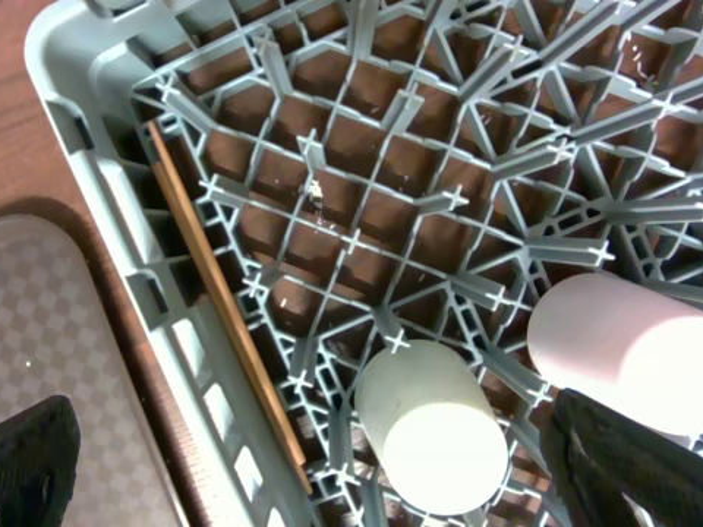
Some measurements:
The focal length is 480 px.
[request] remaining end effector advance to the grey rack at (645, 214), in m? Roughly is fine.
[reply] In the gripper's forward direction, the gap from the tips to the grey rack at (645, 214) measures 0.19 metres.
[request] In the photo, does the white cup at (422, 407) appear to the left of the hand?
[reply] Nope
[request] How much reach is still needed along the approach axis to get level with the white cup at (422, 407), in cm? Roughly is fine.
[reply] The along-axis distance from the fingertips to the white cup at (422, 407) works out to 10 centimetres.
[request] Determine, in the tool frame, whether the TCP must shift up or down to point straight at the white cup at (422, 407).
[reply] In the gripper's own frame, pointing straight at the white cup at (422, 407) requires the gripper to move down.
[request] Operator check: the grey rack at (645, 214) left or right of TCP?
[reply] With the gripper as reference, the grey rack at (645, 214) sits to the right.
